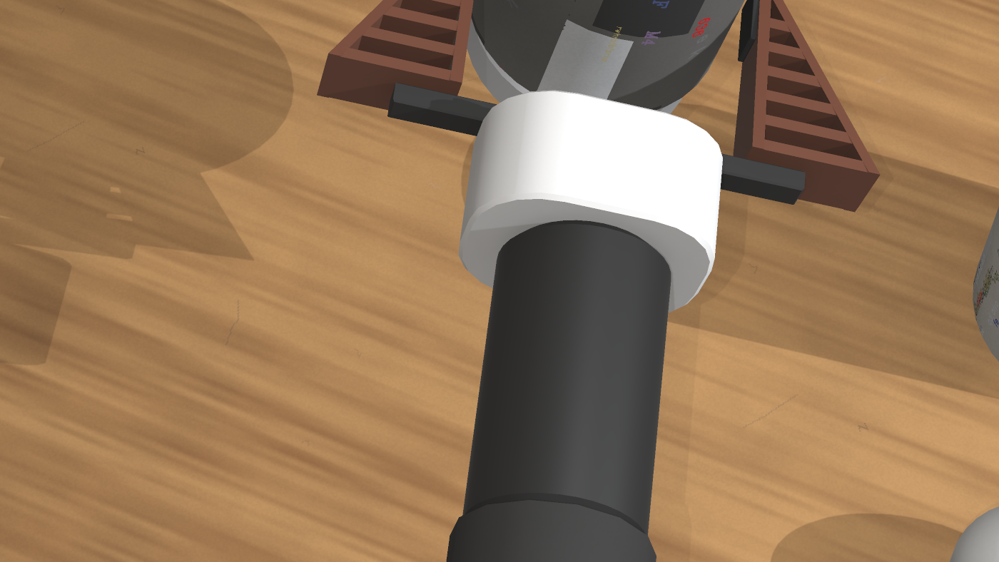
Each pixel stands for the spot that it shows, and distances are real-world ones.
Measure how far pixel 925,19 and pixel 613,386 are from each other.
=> A straight line from pixel 925,19 to pixel 613,386 would be 28.4 centimetres long.
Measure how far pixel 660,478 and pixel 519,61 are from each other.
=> A straight line from pixel 660,478 to pixel 519,61 would be 14.2 centimetres long.
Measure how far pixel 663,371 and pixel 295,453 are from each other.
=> A straight line from pixel 663,371 to pixel 295,453 would be 11.5 centimetres long.
